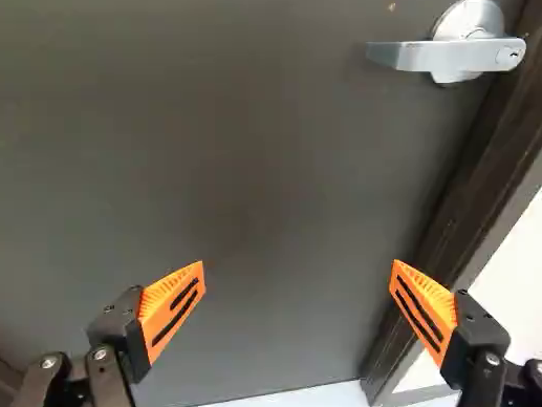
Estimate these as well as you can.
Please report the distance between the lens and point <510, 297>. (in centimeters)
47.6
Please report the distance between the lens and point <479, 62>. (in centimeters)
21.5
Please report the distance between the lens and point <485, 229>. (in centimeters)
32.8
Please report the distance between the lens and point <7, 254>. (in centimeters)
38.8
